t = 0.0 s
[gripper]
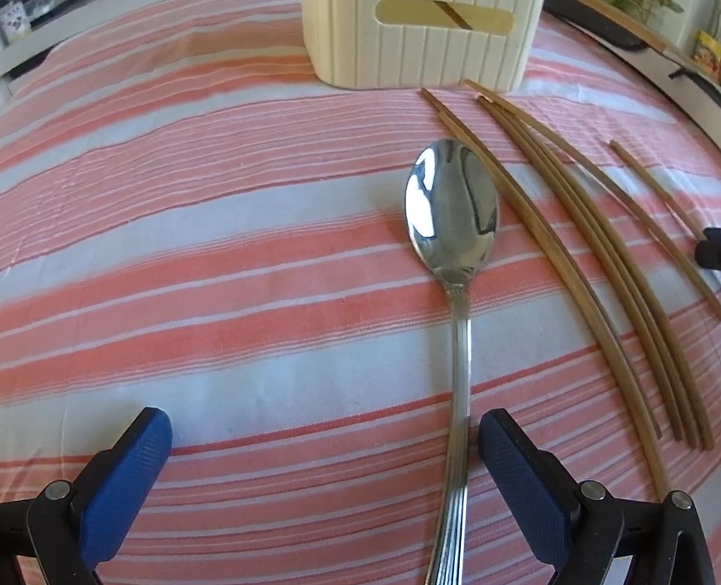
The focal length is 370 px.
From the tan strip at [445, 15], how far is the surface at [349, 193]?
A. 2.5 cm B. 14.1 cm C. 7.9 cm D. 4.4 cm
B
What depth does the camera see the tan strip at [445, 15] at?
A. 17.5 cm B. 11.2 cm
A
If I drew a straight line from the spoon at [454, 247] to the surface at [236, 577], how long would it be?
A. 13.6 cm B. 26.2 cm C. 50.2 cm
A
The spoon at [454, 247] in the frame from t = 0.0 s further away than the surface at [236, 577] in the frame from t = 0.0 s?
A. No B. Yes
B
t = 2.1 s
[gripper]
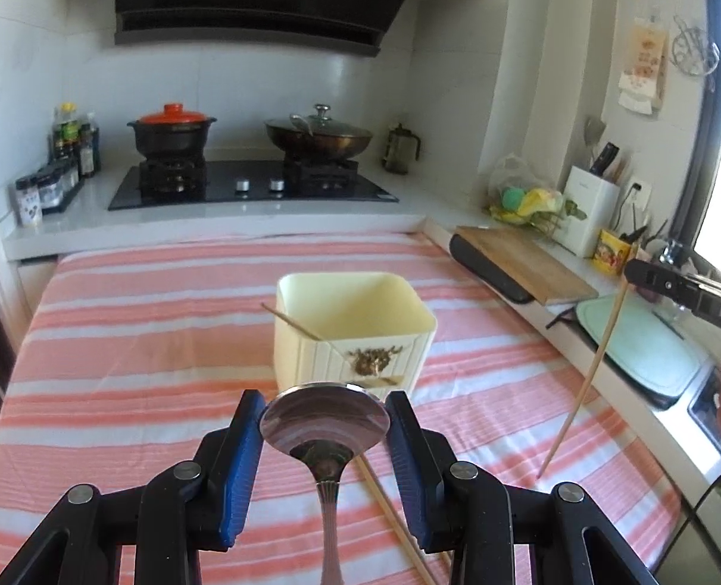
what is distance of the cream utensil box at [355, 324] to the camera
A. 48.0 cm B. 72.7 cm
A
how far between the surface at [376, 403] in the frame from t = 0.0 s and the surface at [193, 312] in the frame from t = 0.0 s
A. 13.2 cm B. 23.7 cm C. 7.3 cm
C
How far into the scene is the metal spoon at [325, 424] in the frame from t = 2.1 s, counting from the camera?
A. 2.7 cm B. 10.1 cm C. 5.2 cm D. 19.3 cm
B
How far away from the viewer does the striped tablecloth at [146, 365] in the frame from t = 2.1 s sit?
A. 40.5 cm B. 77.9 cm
A
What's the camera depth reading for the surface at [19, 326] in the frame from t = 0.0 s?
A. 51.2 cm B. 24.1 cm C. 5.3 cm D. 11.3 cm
D
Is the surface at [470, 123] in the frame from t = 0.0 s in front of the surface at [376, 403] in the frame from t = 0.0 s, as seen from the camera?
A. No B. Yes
A
